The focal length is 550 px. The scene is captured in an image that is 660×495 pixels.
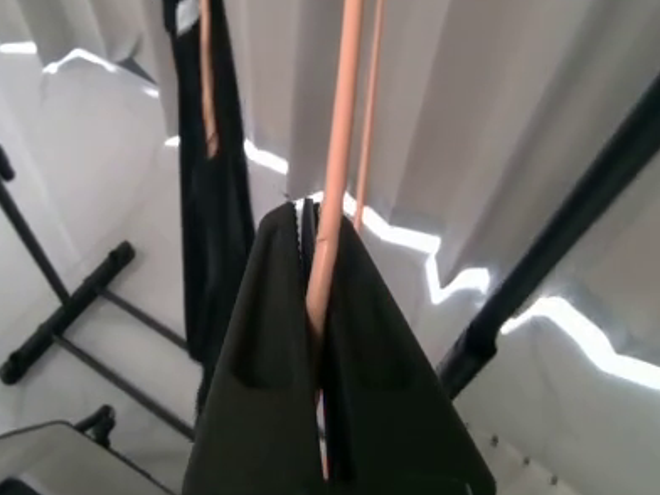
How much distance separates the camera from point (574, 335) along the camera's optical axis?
123.8 centimetres

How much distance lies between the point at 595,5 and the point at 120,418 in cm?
105.8

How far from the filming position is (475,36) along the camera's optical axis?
838mm

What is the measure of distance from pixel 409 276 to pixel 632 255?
42.8 cm

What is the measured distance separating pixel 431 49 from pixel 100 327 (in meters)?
0.88

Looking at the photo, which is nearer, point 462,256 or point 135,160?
point 462,256

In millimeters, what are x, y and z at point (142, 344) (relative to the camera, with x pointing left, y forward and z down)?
(411, 1151, 213)

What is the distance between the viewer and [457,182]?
108.8 cm

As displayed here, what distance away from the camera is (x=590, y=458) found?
3.752ft

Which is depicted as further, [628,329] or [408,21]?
[628,329]

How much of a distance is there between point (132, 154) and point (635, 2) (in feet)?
3.79

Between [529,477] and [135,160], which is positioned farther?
[135,160]

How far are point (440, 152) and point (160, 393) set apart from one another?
0.74 metres

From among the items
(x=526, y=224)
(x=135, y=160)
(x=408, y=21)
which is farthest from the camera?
(x=135, y=160)

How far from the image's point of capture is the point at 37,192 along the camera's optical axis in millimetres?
1322

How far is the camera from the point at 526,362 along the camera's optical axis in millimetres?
1222

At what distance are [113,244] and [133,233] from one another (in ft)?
0.19

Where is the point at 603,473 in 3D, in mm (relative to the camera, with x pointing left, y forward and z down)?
(-525, 1132, 439)

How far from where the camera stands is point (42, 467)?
0.76 meters

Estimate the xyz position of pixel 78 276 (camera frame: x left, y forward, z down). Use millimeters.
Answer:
(592, 1214, 70)

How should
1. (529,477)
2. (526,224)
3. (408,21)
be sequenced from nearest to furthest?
(529,477)
(408,21)
(526,224)

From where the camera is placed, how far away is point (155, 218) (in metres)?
1.32

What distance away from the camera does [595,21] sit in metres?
0.73
